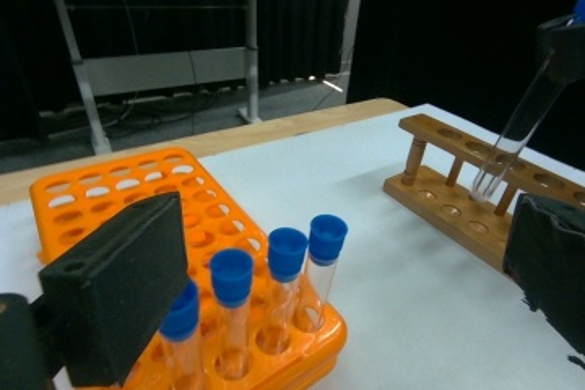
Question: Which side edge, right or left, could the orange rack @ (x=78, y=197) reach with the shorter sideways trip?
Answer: left

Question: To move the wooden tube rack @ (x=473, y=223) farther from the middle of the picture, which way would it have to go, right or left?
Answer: right

